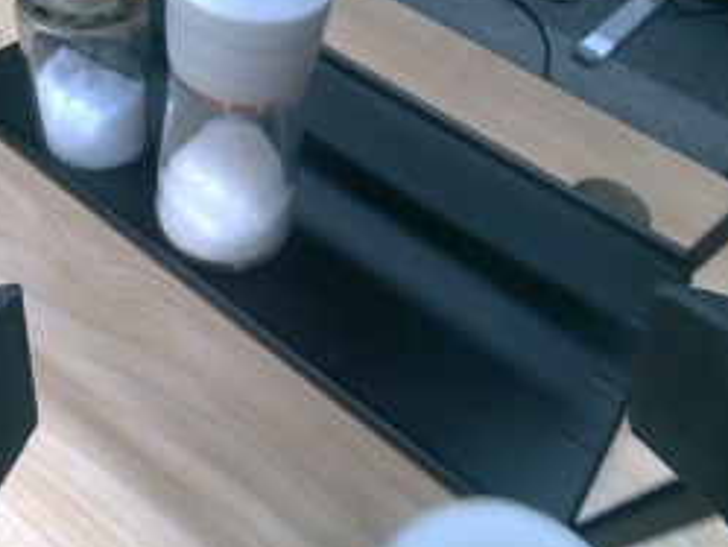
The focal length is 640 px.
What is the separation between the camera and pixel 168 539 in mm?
226

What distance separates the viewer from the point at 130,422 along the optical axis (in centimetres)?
24.8

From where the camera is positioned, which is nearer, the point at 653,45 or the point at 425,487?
the point at 425,487

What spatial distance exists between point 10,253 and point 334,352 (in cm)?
15.9

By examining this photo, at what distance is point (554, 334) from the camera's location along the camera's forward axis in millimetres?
315

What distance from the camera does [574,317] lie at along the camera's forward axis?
0.325 metres

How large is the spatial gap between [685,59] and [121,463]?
201.4 centimetres

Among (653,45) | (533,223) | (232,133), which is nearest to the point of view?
(232,133)

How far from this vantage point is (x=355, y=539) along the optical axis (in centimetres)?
24.5

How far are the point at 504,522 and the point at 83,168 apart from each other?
25.9cm

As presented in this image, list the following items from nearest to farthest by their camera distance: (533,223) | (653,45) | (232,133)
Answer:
(232,133) → (533,223) → (653,45)

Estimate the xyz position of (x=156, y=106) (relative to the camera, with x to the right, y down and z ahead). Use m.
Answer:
(-0.116, -0.094, 0.343)

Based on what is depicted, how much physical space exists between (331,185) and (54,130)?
0.142 metres

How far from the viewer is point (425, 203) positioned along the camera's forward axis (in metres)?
0.346

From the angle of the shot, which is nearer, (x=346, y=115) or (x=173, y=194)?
(x=173, y=194)

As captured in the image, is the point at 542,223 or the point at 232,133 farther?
the point at 542,223

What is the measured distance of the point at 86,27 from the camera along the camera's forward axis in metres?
0.240

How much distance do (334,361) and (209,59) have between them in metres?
0.136

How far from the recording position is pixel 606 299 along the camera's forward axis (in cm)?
33.7

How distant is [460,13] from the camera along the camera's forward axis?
5.912 feet

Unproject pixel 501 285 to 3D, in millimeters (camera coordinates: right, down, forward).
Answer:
(66, 6, 325)

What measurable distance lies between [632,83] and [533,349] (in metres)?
1.659

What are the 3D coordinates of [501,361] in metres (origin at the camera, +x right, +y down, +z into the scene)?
(0.060, 0.039, 0.298)
